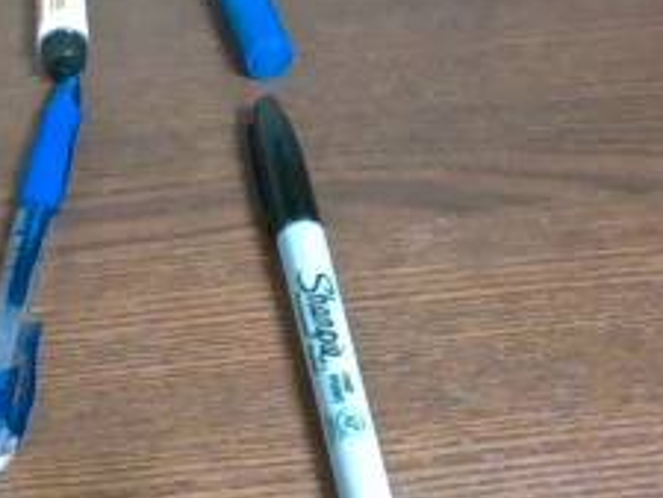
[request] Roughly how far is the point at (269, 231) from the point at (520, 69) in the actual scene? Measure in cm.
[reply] about 10.4 cm
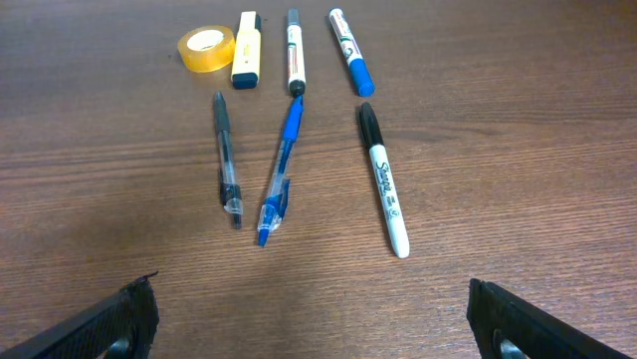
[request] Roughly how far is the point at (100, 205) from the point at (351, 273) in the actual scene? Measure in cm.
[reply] about 19.0 cm
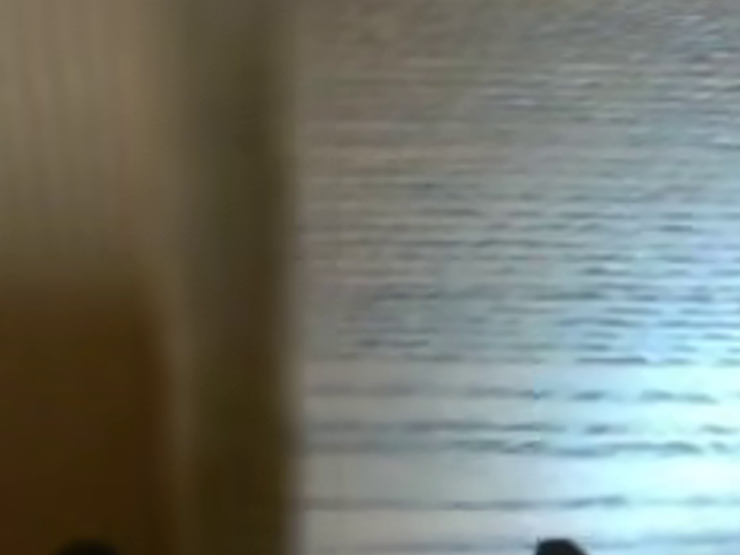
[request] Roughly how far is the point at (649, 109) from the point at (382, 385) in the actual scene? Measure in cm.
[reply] about 5.7 cm
